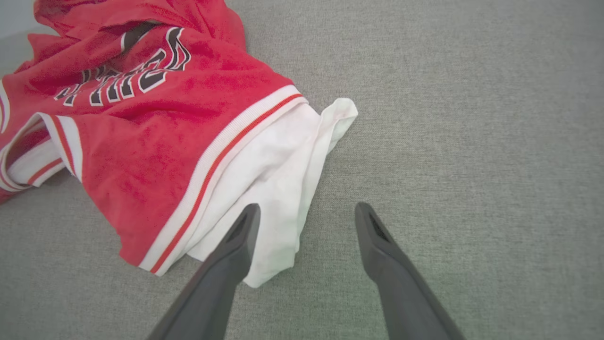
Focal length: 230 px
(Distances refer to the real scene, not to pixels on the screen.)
distance point (375, 162) to point (91, 49): 25.7 centimeters.
measured distance point (409, 144) to point (310, 317): 12.8 centimeters.
farther item, point (375, 20) vs point (497, 155): Point (375, 20).
more distant of point (409, 144) / point (310, 317): Point (409, 144).
point (531, 195) distance from lens: 14.2 centimeters.
spatial distance point (375, 20) to point (497, 155): 15.7 centimeters.
